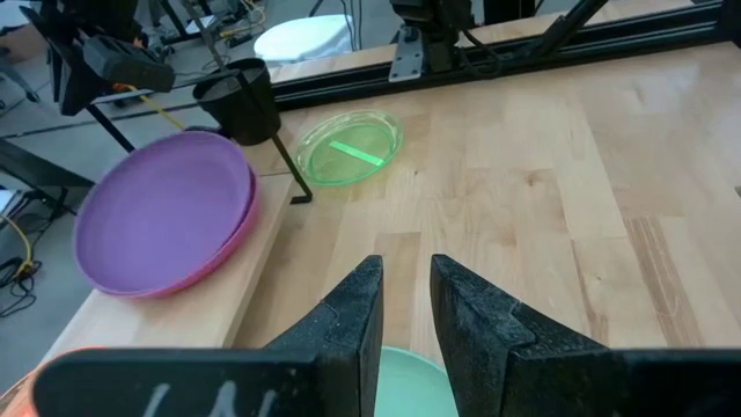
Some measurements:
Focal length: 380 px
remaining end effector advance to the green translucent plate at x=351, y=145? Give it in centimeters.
Something like 43.1 cm.
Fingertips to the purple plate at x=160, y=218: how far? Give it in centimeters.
Estimated at 39.5 cm.
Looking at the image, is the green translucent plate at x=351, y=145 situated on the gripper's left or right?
I'd say left.
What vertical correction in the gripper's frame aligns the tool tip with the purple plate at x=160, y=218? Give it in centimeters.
Shift 9.3 cm down.
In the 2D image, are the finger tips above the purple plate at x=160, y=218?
No.
